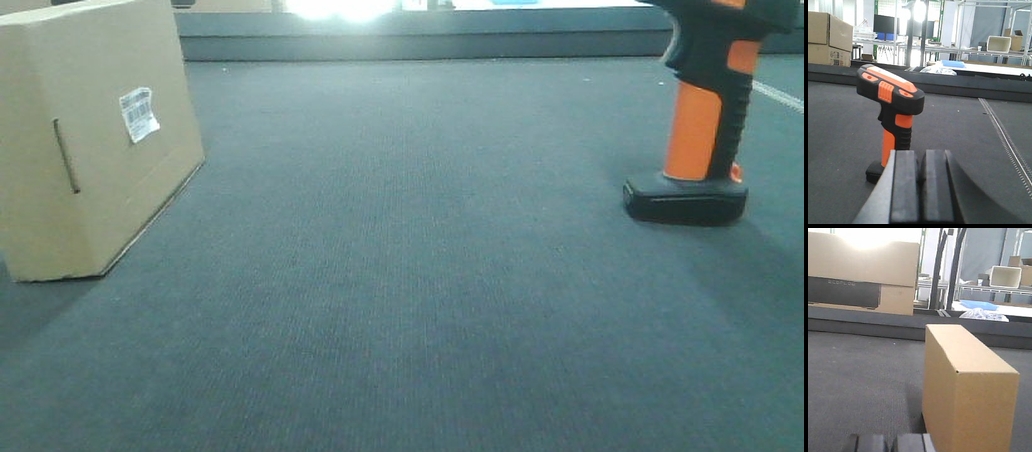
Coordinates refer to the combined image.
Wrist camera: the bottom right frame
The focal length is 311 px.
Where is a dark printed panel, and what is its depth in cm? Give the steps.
Position in the image: (840, 281)
Endpoints: (839, 304), (841, 280)
Size in pixels = sqrt((841 - 839)**2 + (304 - 280)**2) = 24 px
True size ~ 7.4 cm
Distance from the camera = focal length * true size / size in pixels = 311 * 7.4 / 24 = 95.9 cm
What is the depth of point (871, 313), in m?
0.979
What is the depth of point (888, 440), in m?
0.432
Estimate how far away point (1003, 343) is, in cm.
101.4
